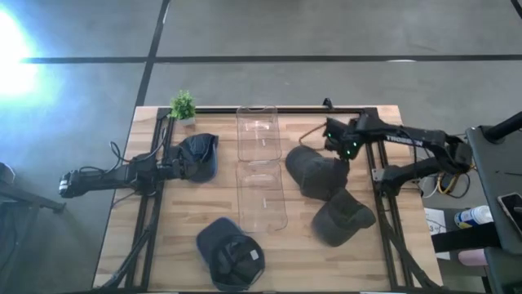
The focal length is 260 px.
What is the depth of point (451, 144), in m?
0.706
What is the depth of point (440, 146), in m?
0.655
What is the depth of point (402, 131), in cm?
71.0
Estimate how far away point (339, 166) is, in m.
0.881
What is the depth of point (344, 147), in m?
0.865
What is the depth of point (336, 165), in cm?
88.2
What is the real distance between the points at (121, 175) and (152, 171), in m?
0.128
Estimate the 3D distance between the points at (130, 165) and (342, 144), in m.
0.715
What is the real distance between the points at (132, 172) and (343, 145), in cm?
70.6
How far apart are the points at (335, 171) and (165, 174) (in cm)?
57.2
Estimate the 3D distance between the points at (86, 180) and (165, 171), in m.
0.252
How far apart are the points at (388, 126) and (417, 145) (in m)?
0.087
